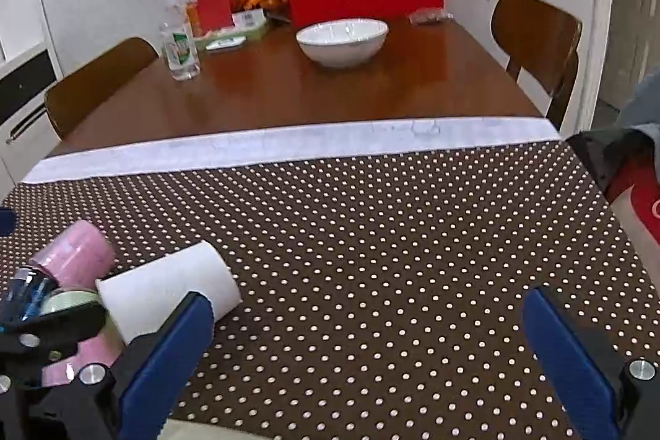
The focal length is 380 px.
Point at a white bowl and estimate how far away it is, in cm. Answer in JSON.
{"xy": [340, 43], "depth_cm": 60.6}
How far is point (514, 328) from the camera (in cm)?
23.5
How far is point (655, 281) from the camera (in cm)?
42.1
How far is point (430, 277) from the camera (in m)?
0.28
